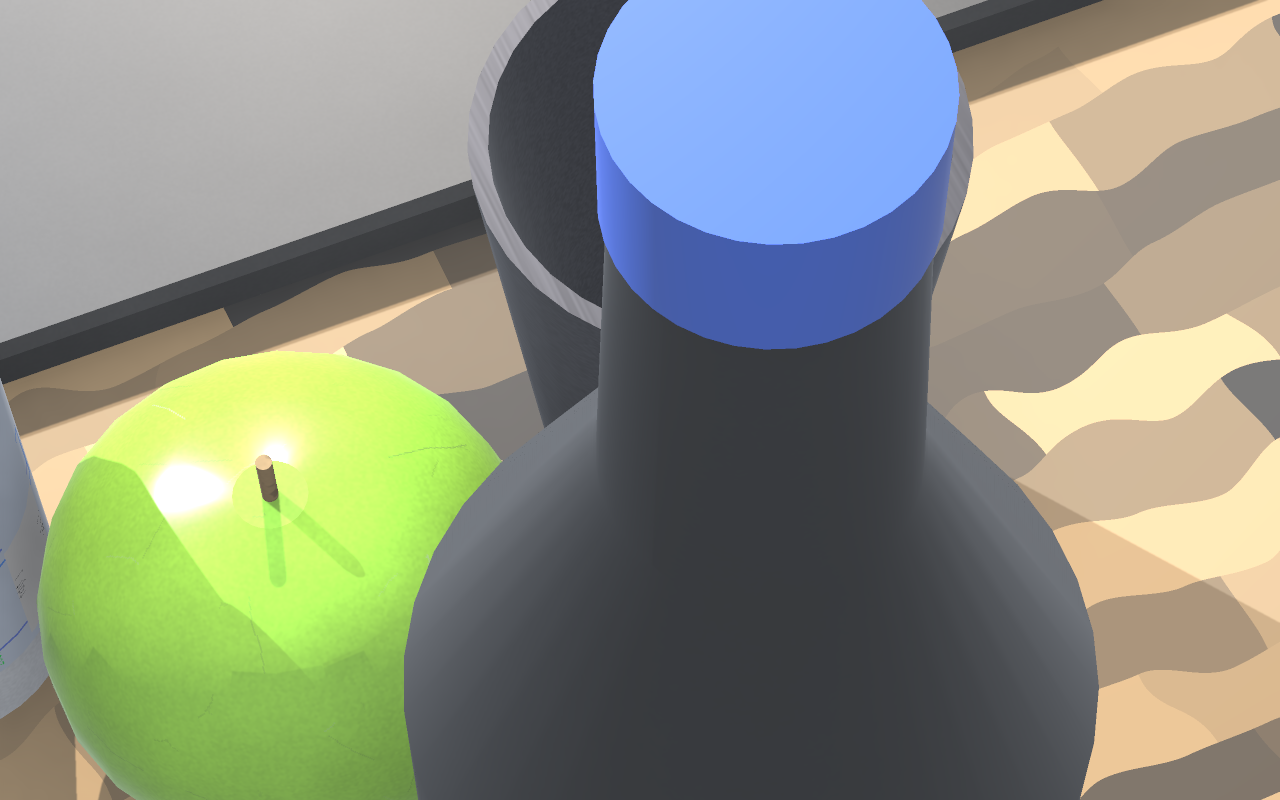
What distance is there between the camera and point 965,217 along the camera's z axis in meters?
0.648

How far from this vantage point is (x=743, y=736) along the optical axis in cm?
36.1

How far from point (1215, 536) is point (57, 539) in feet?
0.637

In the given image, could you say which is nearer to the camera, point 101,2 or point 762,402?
point 762,402

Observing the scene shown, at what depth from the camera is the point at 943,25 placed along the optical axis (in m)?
0.655

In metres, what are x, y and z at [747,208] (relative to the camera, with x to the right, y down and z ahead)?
(0.009, -0.015, 0.296)

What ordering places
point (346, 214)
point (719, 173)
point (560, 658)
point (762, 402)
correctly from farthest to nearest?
1. point (346, 214)
2. point (560, 658)
3. point (762, 402)
4. point (719, 173)

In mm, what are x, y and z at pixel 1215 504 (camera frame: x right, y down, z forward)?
(97, 18, 620)

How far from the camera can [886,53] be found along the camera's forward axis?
0.994 ft

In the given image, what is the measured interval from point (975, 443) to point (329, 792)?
0.140m

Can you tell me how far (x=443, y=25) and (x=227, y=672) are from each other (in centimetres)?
16.1

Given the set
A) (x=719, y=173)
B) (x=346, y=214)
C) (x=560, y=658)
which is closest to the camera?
(x=719, y=173)

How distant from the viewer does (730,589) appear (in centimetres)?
34.8

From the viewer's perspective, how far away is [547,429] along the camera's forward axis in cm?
39.2

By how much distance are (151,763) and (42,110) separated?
0.147m

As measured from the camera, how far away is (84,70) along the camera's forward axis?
65.0cm

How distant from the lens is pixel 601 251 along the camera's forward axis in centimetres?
59.8

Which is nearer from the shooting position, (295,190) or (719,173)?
(719,173)

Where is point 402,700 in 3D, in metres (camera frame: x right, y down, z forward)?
(-0.035, 0.044, 0.542)

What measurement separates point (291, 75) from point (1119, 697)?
18.1 cm

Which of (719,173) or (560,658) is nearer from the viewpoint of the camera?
(719,173)

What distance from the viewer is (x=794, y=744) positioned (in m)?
0.362

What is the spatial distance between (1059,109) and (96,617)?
0.210 meters
